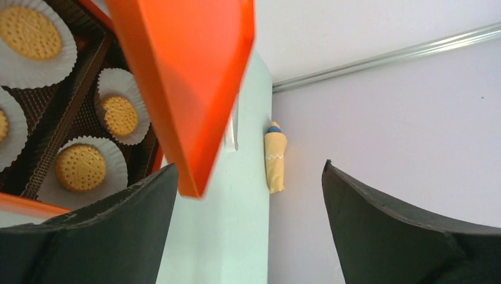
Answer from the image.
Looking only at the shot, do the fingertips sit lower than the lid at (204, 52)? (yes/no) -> Yes
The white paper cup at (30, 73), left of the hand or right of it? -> left
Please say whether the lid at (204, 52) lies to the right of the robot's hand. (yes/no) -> No
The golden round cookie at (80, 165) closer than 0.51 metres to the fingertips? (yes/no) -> Yes
